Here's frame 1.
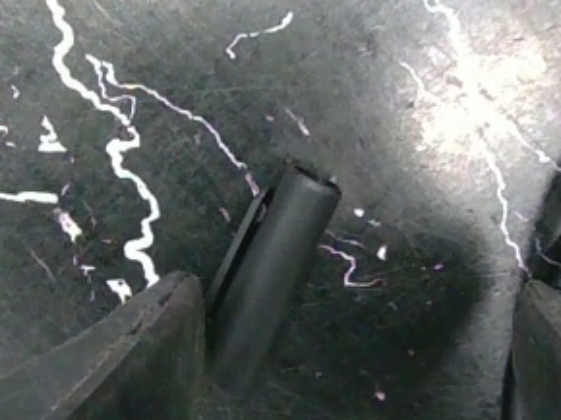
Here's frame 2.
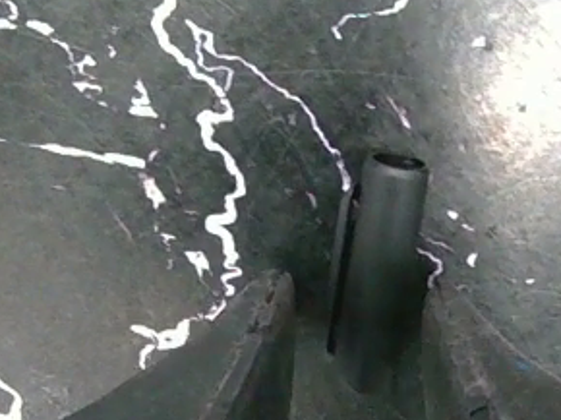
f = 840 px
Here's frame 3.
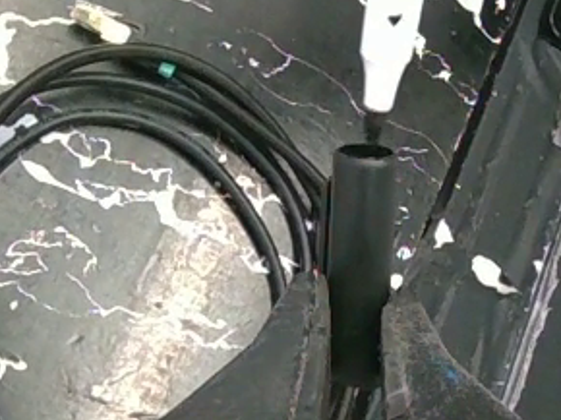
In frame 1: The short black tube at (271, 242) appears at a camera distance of 149 millimeters.
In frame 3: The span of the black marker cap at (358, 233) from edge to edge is 11 millimeters.
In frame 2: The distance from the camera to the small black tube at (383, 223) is 139 millimeters.
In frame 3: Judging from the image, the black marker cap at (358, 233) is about 40 millimeters long.
